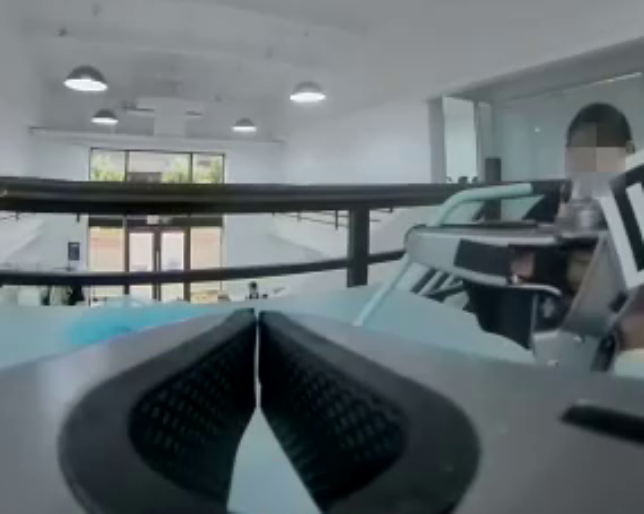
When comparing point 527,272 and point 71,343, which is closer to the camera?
point 527,272

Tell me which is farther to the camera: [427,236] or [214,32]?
[214,32]

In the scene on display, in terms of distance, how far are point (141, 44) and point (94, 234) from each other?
5.008 m

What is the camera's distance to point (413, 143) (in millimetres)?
5356

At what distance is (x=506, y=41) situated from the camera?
3675mm

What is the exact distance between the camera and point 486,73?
4083mm

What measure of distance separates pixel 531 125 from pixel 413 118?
2092 mm

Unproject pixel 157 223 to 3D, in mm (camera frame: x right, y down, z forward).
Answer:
(-4271, -731, 8415)

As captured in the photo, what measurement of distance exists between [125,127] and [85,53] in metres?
1.839

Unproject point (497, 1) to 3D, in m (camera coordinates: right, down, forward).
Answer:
(2.426, -3.026, 3.451)

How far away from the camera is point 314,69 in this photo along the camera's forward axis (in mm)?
6118

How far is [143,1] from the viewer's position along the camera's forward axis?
340.5cm

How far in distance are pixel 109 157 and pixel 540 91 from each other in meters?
8.047

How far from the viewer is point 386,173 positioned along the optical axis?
5906mm

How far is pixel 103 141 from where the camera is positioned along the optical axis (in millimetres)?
5631

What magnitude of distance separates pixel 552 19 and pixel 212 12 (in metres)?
4.605

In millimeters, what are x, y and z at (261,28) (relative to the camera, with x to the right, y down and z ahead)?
(-877, -3643, 4629)

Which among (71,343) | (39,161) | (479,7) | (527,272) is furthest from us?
(39,161)

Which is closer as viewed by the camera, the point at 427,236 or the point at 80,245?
the point at 427,236

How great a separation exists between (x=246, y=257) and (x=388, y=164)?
479.4 cm

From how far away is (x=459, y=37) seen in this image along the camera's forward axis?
161.64 inches

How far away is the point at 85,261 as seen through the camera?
7.100m

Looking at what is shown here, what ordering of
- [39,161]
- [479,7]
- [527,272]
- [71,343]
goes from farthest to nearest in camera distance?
[39,161]
[479,7]
[71,343]
[527,272]
